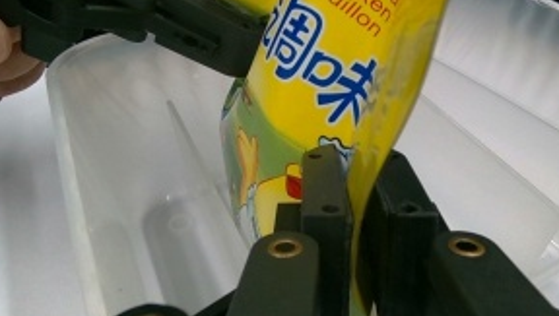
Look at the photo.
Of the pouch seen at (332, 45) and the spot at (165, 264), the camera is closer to the pouch seen at (332, 45).
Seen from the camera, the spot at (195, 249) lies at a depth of 20.6 cm.
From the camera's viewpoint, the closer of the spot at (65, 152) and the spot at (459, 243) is the spot at (459, 243).
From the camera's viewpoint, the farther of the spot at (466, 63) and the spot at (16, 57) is the spot at (466, 63).
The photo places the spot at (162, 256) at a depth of 20.2 cm.
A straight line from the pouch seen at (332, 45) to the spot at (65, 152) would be 8.4 cm long.
